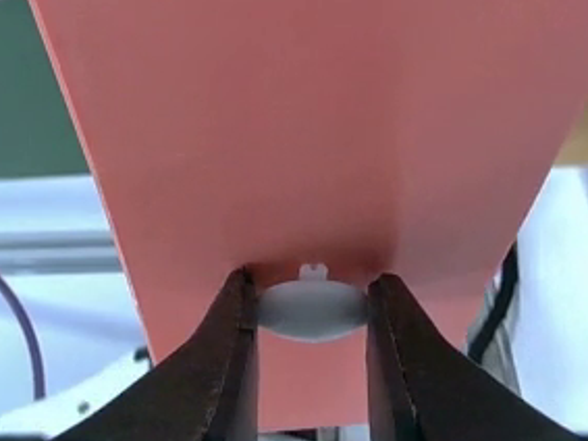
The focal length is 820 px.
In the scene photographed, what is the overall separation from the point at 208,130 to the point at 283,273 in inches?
1.74

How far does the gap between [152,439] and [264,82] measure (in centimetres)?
4.4

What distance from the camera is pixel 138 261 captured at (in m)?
0.138

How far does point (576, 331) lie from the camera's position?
0.307 m

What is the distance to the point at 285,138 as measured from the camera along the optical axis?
10.9 cm

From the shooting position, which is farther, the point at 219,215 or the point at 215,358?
the point at 219,215

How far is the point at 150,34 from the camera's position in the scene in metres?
0.091

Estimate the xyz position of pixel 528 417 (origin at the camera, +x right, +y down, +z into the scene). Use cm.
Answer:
(2.4, 2.0, 8.3)

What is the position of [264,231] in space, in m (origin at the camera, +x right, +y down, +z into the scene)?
(-0.005, 0.002, 0.131)

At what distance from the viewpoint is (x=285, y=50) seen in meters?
0.094

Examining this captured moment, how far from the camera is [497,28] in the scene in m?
0.094

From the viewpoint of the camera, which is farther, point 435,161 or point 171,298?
point 171,298

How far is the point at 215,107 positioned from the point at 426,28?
0.028m

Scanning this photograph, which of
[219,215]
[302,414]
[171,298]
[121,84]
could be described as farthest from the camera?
[302,414]

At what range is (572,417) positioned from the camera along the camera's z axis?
31.6cm

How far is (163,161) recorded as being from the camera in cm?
11.3

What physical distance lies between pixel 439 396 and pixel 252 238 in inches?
2.02

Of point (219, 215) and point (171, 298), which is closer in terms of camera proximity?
point (219, 215)

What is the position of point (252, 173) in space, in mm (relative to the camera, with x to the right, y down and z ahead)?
(-6, -7, 116)

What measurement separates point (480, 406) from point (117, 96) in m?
0.055

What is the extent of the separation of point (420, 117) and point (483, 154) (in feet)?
0.049

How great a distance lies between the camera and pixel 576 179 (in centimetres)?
30.0

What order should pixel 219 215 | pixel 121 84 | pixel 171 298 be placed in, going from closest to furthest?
1. pixel 121 84
2. pixel 219 215
3. pixel 171 298
